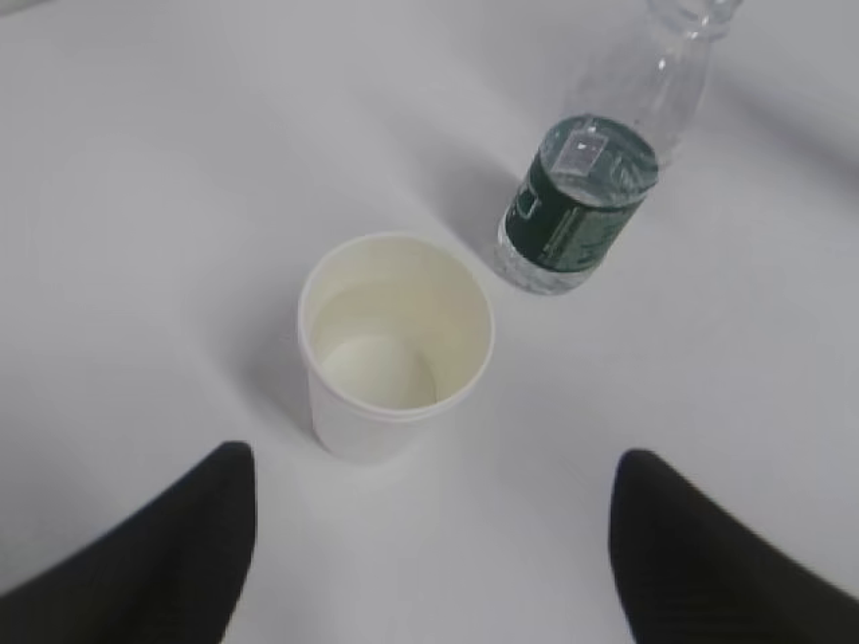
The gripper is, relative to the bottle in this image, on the left.
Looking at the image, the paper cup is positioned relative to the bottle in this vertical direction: down.
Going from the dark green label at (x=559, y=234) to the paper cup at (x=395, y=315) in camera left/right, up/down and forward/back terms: 3.0 inches left, 1.5 inches down and 1.7 inches back.
